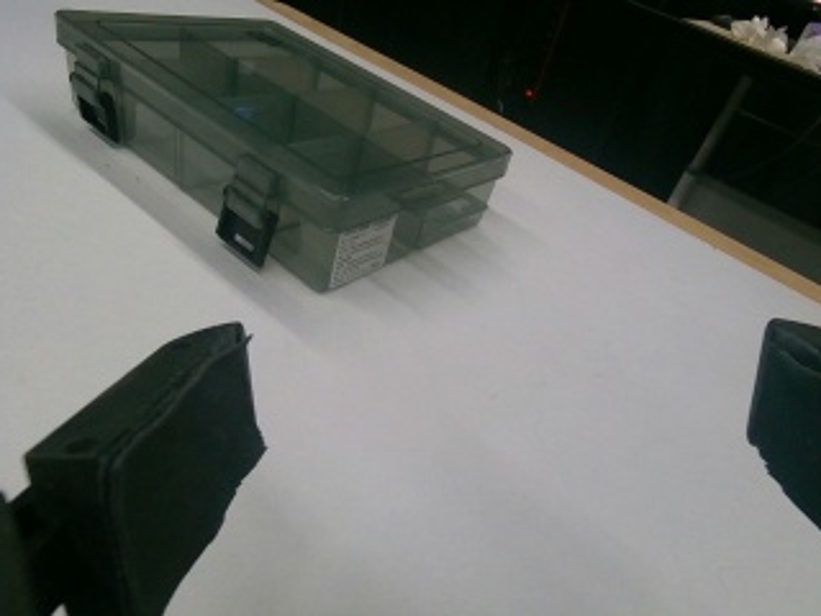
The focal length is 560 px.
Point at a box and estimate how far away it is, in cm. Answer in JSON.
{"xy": [216, 78], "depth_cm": 29.8}
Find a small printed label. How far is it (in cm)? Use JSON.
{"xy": [360, 242], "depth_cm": 22.9}
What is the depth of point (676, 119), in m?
1.580
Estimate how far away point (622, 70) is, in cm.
160.8
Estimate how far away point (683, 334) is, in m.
0.295
